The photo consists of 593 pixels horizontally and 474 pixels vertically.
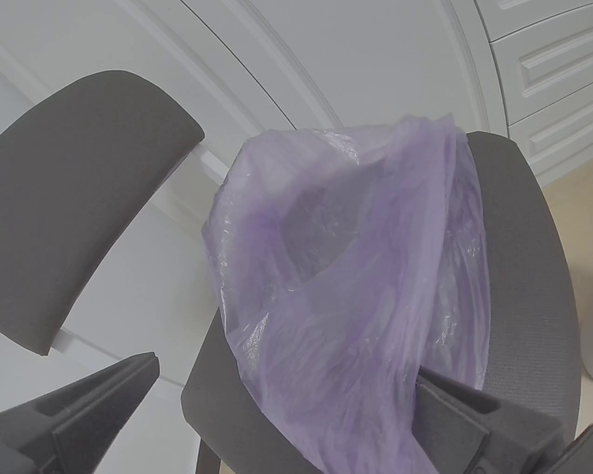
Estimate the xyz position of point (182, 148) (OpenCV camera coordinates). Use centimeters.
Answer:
(-16.8, -13.4, 32.4)

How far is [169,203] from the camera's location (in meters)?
0.549

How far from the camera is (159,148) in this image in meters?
0.288

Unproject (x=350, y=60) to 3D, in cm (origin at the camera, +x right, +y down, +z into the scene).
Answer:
(9.6, -28.9, 34.2)

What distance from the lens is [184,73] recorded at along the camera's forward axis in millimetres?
343

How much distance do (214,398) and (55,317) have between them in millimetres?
191

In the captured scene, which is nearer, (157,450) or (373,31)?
(373,31)

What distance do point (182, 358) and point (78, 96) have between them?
2.337ft

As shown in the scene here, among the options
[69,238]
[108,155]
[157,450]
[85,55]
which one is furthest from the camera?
[157,450]

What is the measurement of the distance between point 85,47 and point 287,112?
414 mm

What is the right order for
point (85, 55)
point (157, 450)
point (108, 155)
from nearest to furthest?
point (108, 155) → point (85, 55) → point (157, 450)

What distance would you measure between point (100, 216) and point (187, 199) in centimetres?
31.5

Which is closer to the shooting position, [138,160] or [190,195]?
[138,160]

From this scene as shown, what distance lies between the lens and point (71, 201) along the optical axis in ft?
0.642

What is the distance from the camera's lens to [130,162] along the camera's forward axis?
0.832 feet

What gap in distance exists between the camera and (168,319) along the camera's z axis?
2.145ft

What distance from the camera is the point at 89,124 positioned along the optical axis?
219 millimetres

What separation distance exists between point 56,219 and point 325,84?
43.5 cm

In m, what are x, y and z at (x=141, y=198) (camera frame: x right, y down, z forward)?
(-0.193, -0.050, 0.262)

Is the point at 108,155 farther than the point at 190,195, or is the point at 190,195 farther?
the point at 190,195

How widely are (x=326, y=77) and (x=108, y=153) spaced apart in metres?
0.353

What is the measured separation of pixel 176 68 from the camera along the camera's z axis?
0.334 meters

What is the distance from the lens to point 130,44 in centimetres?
28.8
